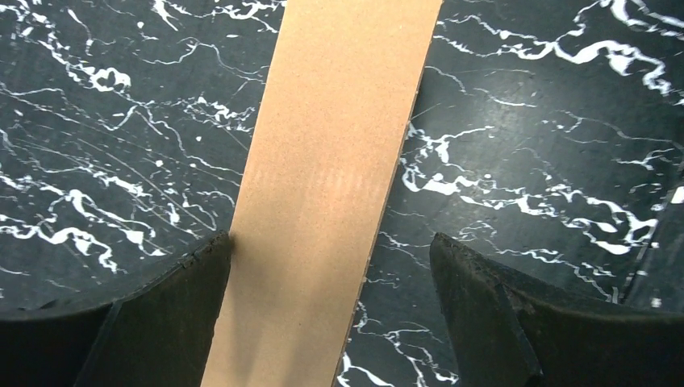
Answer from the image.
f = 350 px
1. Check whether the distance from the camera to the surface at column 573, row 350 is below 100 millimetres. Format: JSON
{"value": true}
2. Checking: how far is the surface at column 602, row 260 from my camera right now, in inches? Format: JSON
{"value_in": 11.9}
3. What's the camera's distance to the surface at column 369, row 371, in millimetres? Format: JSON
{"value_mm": 334}
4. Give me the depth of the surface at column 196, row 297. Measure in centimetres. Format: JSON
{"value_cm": 11.1}
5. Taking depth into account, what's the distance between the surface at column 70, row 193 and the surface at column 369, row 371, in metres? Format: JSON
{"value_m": 0.355}
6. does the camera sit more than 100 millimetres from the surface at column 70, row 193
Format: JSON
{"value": true}
